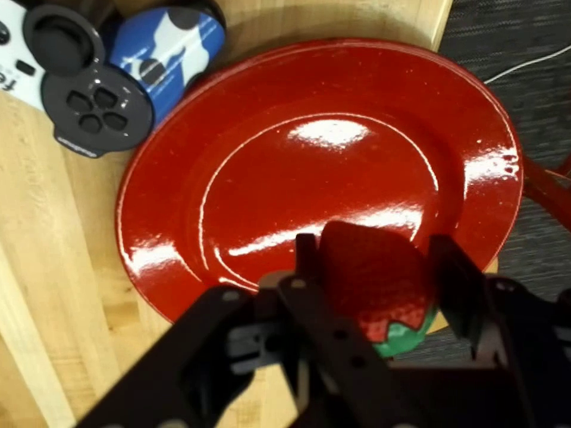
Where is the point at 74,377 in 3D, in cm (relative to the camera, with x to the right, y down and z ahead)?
(-18.5, 14.4, 38.7)

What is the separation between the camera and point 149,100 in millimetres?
188

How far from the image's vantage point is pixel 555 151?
1.506 m

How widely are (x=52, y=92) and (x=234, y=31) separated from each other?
0.089m

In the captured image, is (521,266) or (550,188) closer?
(550,188)

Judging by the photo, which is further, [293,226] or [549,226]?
[549,226]

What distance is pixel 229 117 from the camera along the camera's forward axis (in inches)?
8.94

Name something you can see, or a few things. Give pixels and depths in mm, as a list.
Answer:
- toy strawberry (376, 276): 144 mm
- red plate (296, 172): 269 mm

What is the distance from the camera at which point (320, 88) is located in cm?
22.7

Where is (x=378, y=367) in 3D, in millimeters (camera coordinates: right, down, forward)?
(18, 30, 84)

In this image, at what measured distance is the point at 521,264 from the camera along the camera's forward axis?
1.901 meters

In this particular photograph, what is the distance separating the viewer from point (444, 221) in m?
0.298

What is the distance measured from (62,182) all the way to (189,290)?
10.5cm

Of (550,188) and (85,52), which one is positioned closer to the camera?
(85,52)

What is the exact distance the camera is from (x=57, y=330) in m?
0.345

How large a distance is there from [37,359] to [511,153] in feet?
1.277

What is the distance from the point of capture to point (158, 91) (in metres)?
0.190

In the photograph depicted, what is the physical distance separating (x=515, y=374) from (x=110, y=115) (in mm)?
177
